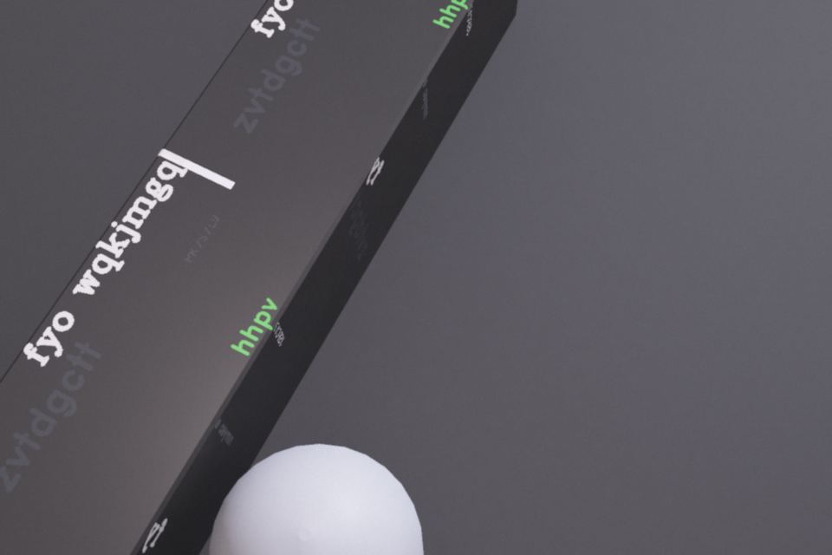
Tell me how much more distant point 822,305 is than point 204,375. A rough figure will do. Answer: 48 mm
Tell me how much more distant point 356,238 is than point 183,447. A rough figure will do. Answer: 37 mm
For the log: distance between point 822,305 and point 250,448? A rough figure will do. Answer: 140 mm
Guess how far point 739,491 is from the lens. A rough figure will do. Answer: 235 mm
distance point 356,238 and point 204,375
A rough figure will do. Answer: 50 mm
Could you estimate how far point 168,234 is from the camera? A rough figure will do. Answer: 216 mm
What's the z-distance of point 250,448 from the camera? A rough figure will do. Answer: 230 mm
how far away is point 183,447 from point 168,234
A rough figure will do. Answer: 45 mm
